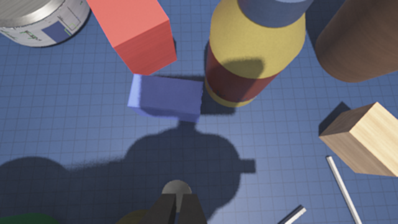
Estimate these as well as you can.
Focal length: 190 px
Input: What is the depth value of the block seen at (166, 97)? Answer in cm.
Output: ~13.2cm
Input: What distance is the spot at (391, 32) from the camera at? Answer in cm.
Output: ~11.1cm
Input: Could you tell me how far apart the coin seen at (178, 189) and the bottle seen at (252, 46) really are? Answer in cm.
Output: ~11.6cm
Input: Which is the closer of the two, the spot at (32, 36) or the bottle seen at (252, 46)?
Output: the bottle seen at (252, 46)
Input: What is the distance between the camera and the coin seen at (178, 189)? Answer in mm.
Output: ~149mm
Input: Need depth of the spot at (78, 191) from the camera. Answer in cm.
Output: ~14.9cm
